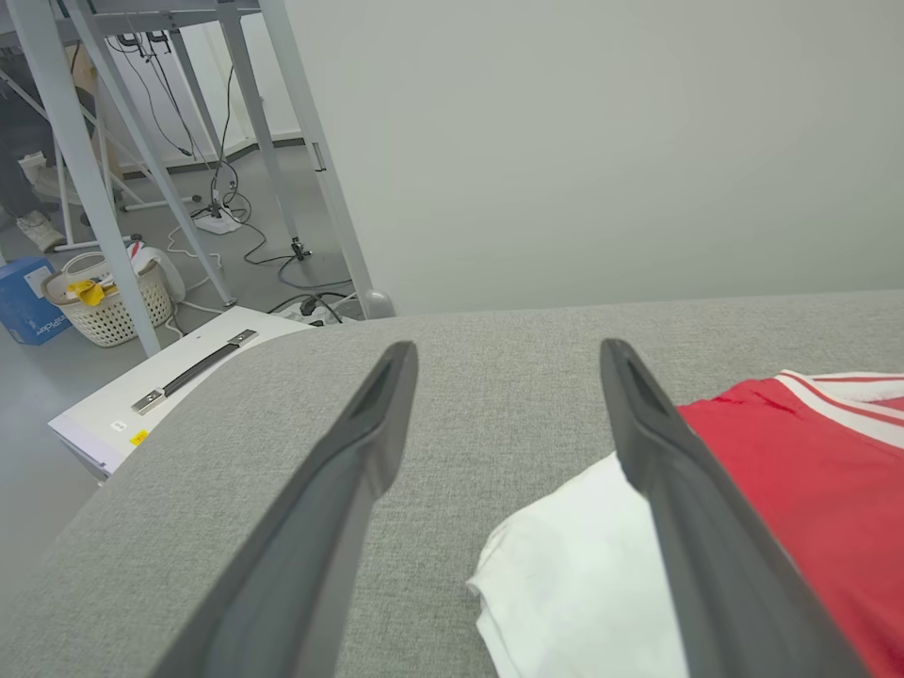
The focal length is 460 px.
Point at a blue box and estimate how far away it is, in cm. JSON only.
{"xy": [28, 314], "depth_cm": 101.4}
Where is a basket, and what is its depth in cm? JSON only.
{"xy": [100, 321], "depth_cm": 94.7}
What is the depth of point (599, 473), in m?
0.200
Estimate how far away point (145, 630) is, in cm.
17.9
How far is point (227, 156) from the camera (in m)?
2.322
